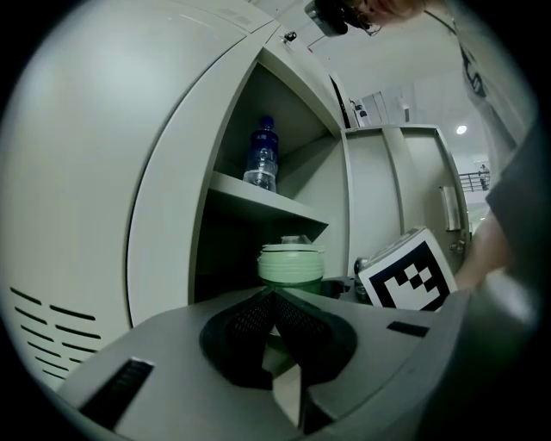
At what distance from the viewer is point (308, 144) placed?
1.166ft

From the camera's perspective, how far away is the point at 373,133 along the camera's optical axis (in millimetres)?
222

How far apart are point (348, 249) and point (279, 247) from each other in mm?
165

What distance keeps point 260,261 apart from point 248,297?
67 millimetres

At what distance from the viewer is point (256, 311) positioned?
75 mm

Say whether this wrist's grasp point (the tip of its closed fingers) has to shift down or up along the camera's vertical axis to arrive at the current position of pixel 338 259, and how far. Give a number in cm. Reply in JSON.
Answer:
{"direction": "down", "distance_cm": 2.6}

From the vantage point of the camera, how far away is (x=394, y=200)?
0.191 m

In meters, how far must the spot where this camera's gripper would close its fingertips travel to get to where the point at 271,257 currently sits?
0.038

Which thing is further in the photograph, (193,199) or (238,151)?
(238,151)

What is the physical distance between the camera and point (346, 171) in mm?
245

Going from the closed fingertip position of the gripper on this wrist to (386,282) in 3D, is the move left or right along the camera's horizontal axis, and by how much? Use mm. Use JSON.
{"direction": "right", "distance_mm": 69}

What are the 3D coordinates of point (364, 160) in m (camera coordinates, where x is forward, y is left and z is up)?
(0.234, -0.191, 0.130)

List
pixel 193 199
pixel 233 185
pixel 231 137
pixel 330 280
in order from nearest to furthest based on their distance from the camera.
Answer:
1. pixel 193 199
2. pixel 233 185
3. pixel 330 280
4. pixel 231 137

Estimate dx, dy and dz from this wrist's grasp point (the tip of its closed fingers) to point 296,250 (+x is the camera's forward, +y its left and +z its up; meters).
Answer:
(0.030, -0.015, 0.021)

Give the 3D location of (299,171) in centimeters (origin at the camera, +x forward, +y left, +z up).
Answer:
(36.9, -6.9, 14.6)

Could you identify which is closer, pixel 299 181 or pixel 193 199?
pixel 193 199

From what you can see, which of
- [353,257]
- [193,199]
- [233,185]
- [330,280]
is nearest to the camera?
[193,199]

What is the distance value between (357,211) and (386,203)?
5.9cm

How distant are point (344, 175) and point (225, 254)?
1.425 feet

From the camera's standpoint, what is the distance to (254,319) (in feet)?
0.235

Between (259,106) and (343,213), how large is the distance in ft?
0.991

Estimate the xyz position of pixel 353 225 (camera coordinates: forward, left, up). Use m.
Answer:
(0.230, -0.150, -0.009)

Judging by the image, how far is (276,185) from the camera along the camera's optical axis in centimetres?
43.5

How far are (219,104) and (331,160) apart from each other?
29.2cm

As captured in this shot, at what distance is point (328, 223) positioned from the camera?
0.272m

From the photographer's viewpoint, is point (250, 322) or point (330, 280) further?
point (330, 280)

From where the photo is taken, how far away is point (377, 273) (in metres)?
0.075
